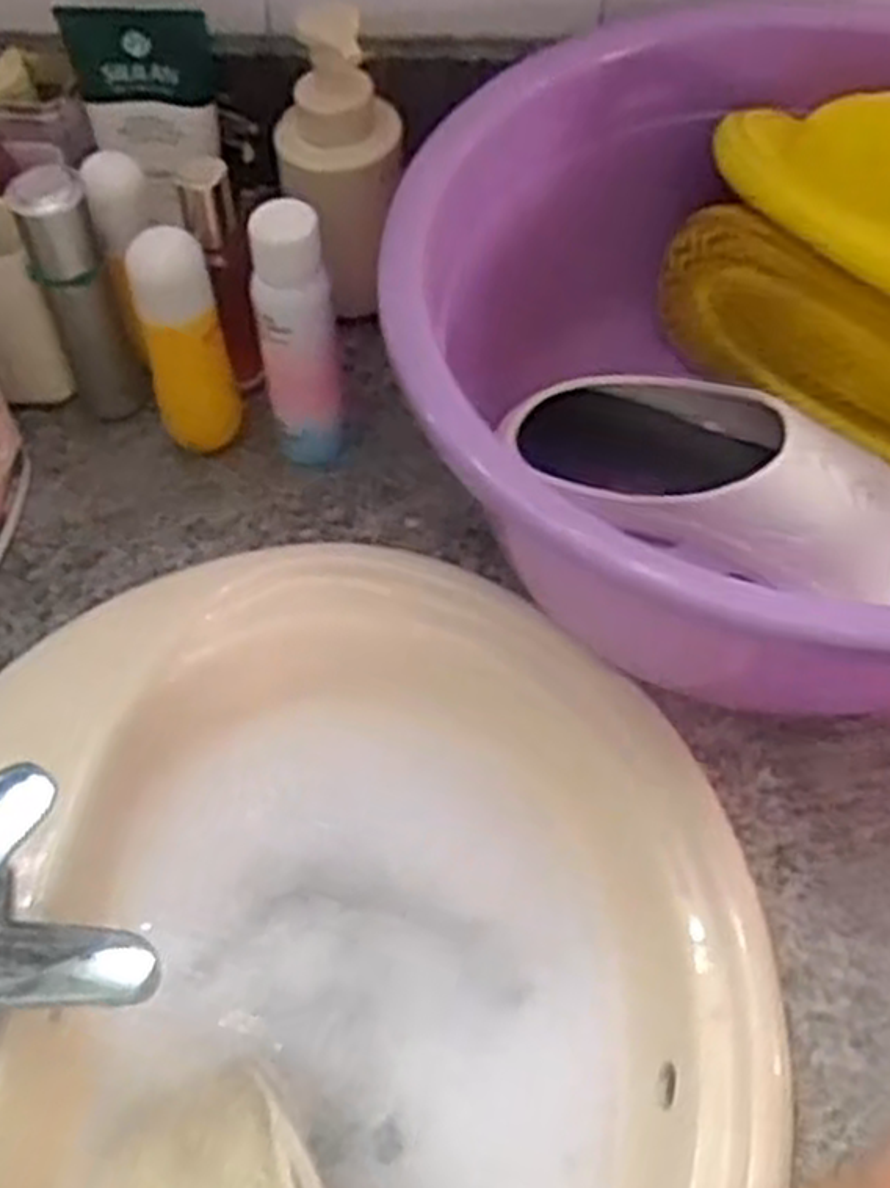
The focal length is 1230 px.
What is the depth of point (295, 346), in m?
0.681
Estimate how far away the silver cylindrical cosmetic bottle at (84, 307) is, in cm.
73.8
